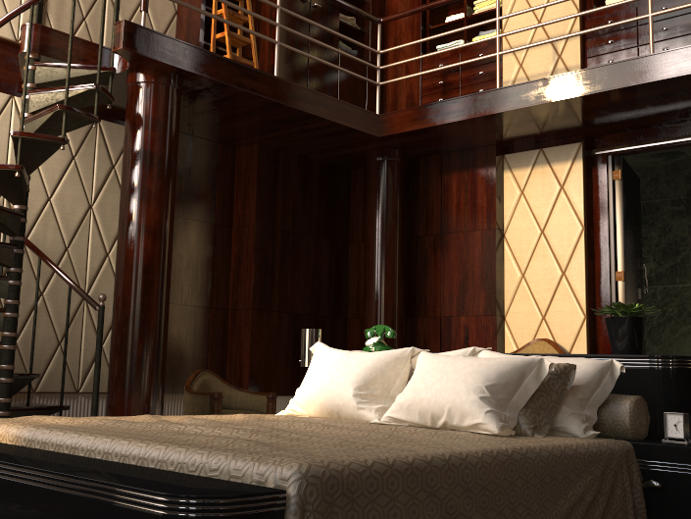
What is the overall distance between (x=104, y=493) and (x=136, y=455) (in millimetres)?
334

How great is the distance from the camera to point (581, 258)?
19.2 feet

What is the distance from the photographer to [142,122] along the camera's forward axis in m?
4.76

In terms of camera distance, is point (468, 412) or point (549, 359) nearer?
point (468, 412)

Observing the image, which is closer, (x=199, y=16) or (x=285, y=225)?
(x=199, y=16)

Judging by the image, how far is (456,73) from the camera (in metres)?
6.75

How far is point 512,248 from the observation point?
620 centimetres

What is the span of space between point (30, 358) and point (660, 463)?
11.1ft

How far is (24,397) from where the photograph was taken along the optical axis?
5.08 m

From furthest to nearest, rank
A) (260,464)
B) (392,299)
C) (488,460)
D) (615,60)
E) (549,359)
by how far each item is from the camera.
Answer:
(392,299) → (615,60) → (549,359) → (488,460) → (260,464)

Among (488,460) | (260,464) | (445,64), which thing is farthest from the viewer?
(445,64)

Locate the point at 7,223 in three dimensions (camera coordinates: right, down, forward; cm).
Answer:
(-173, -18, 435)

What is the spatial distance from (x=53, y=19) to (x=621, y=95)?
138 inches

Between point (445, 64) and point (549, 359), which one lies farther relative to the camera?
point (445, 64)

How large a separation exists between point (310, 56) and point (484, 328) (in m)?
2.23

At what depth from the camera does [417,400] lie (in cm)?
295

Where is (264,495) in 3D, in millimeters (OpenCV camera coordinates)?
(-158, 457, 1695)

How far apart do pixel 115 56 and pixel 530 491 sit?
3567 mm

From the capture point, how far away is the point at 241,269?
20.7 feet

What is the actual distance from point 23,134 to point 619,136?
152 inches

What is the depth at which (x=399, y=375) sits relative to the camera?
10.6 feet

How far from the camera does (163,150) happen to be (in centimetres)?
477

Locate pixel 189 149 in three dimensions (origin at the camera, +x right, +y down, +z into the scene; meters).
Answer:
(-1.11, -0.79, 6.14)
